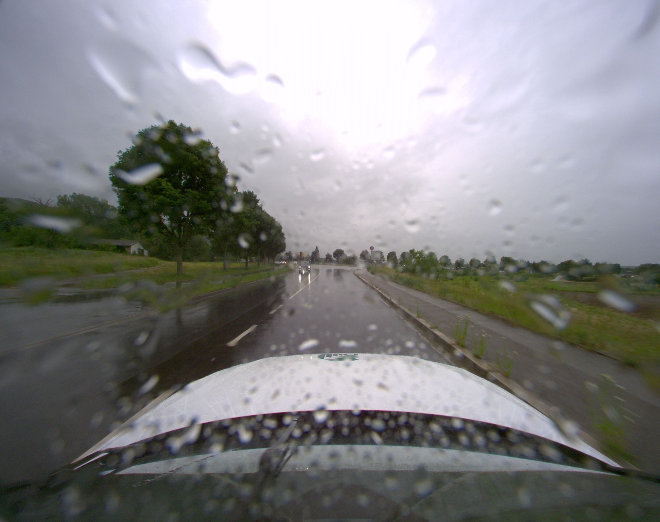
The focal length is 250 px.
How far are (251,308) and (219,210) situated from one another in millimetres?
13998

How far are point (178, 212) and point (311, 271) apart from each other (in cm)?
2576

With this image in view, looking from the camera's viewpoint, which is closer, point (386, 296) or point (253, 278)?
point (386, 296)

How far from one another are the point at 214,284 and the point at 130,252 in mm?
74172

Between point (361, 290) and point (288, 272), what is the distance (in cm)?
1191

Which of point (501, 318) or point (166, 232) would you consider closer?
point (501, 318)

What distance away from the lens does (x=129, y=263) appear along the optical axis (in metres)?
29.9

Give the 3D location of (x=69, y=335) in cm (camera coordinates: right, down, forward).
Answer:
(-565, 159, 527)

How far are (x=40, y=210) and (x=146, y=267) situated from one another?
38.8 m

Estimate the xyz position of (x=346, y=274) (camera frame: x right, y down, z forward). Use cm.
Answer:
(193, 241, 3947)

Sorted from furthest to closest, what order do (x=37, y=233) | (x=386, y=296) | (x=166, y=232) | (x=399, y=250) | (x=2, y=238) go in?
(x=2, y=238) > (x=37, y=233) > (x=399, y=250) > (x=166, y=232) > (x=386, y=296)

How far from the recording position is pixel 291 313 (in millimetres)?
7424

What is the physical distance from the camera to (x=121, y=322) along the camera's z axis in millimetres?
6567

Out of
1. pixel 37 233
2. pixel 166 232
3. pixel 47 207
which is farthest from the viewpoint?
pixel 37 233

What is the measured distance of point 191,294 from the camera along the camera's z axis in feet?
33.9

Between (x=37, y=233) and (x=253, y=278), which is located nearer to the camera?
(x=253, y=278)

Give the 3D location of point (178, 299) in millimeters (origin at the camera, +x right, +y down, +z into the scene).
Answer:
(-6070, 1551, 9609)

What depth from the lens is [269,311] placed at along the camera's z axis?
780cm

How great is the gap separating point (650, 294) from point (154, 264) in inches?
3996

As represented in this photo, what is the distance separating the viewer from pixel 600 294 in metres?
53.5

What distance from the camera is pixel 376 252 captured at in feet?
128

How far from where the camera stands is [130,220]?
59.7 feet

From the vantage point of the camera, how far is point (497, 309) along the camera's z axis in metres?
6.41
